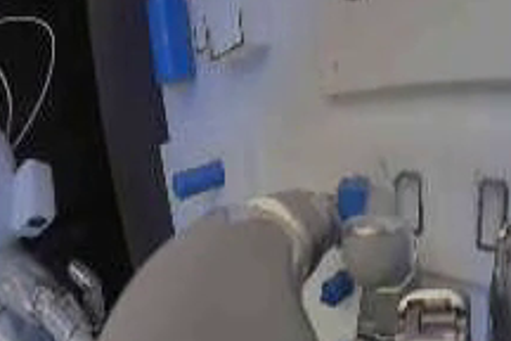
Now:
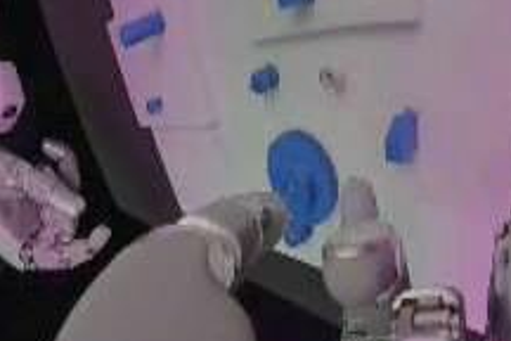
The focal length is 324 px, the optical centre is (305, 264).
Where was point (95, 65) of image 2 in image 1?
[142, 177]
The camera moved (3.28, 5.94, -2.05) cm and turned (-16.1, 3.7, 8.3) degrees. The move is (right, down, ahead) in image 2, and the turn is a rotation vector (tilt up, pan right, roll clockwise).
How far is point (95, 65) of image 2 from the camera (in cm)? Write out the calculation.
Same point in image 1: (142, 177)
Lens distortion: too large to triangulate
Depth ~ 35.7 cm
